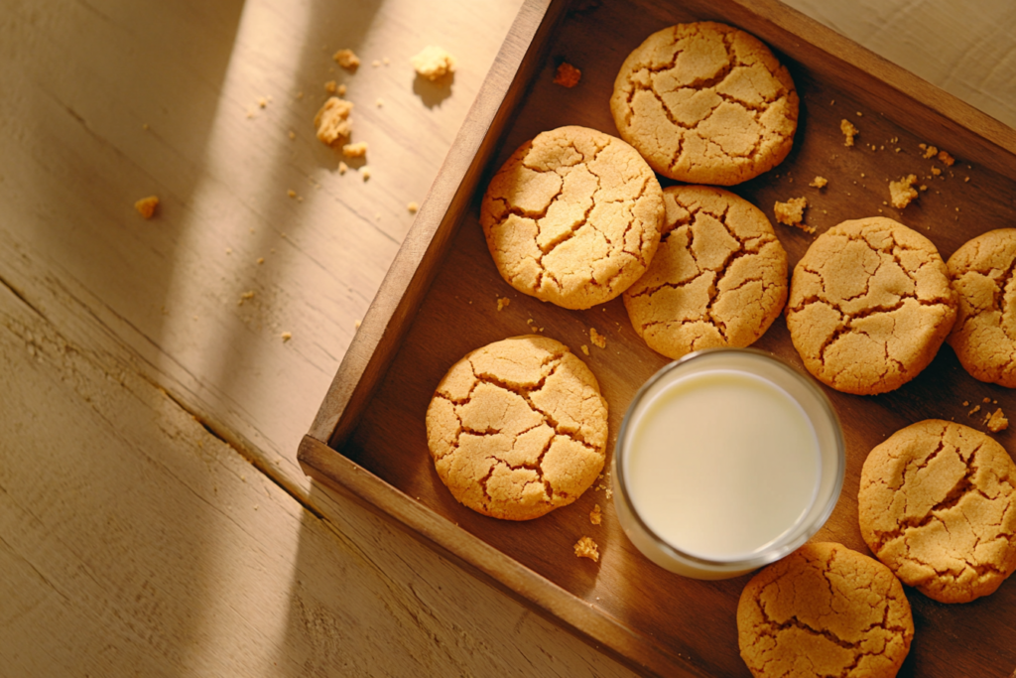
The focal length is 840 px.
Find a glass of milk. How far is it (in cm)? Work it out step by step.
Location: (725, 463)
Endpoints: (634, 542), (817, 387)
Size in pixels = sqrt((817 - 634)^2 + (542 - 387)^2) = 240 px
Real size ≈ 8.2 cm
Depth = focal length * real size / size in pixels = 840 * 8.2 / 240 = 28.7 cm
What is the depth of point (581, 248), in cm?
31.8
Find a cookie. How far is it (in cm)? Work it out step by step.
Location: (706, 104)
Endpoints: (617, 78), (794, 129)
Size in pixels = sqrt((794 - 617)^2 + (129 - 78)^2) = 184 px
Real size ≈ 7.2 cm
Depth = focal length * real size / size in pixels = 840 * 7.2 / 184 = 32.9 cm
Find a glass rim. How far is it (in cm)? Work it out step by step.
Location: (766, 552)
Endpoints: (614, 465), (845, 459)
Size in pixels = sqrt((845 - 614)^2 + (465 - 459)^2) = 231 px
Real size ≈ 7.6 cm
Depth = focal length * real size / size in pixels = 840 * 7.6 / 231 = 27.6 cm
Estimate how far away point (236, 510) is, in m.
0.36
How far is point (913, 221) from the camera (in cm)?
32.7
